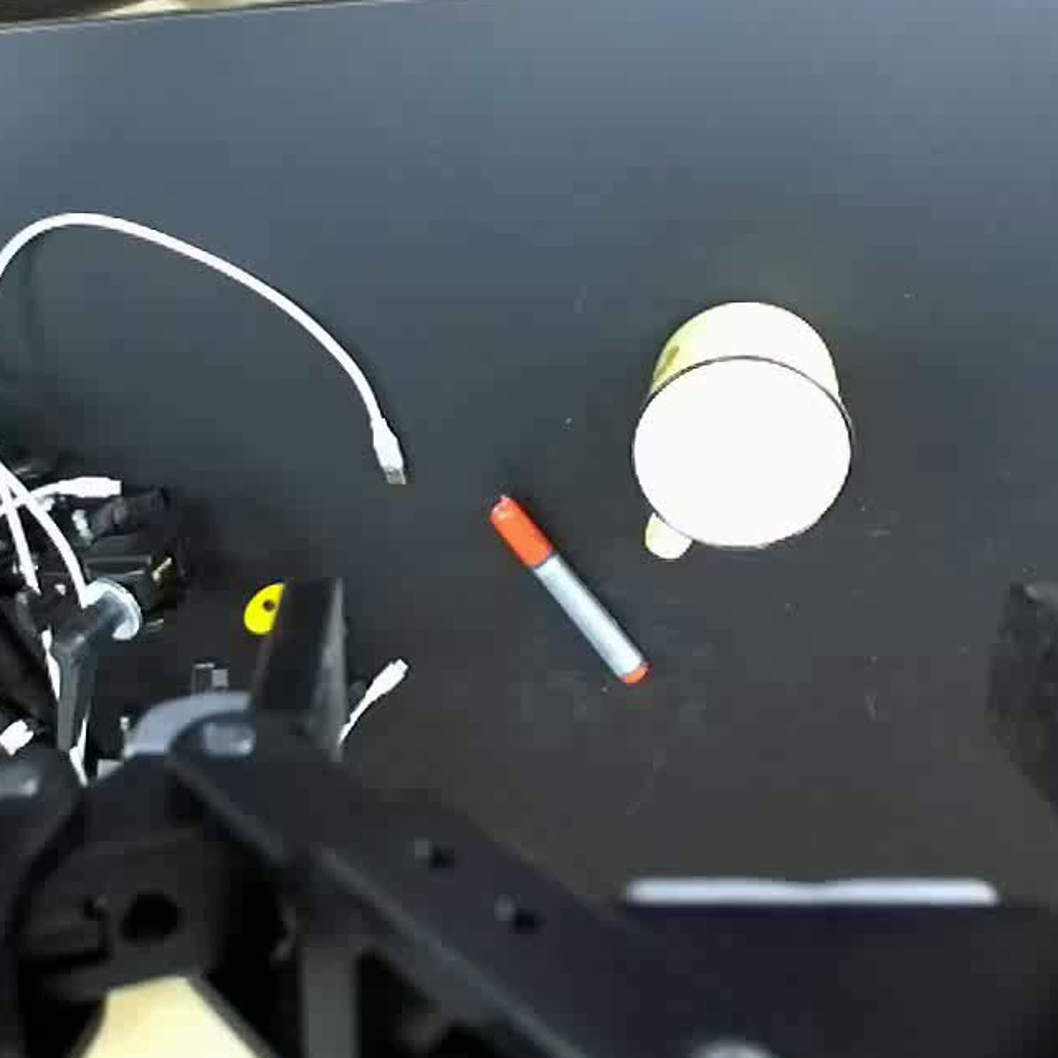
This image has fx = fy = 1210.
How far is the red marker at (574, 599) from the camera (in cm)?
71.6
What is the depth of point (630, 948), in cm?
7.9
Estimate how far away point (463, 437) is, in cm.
66.2
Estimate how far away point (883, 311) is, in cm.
58.0
